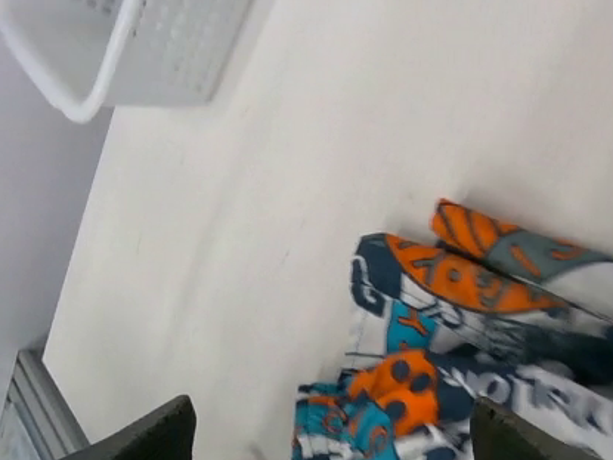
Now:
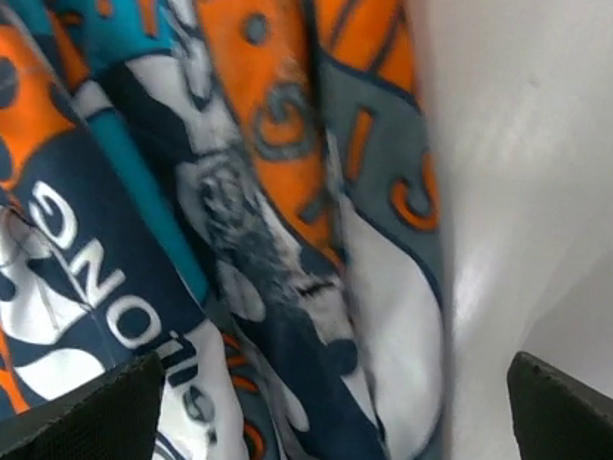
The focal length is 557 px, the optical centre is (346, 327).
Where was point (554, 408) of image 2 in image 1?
on the gripper
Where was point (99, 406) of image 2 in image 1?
on the gripper
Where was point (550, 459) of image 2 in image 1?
on the gripper
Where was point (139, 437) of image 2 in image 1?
on the gripper
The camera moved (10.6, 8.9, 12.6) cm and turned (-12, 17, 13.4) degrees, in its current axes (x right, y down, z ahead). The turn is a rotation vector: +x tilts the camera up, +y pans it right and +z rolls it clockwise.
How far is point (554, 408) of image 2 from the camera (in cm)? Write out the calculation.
Same point in image 1: it moves with the camera, so can't triangulate
Depth by eye ≈ 11.8 cm
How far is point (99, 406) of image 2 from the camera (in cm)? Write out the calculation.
Same point in image 1: it moves with the camera, so can't triangulate
Depth by eye ≈ 11.2 cm
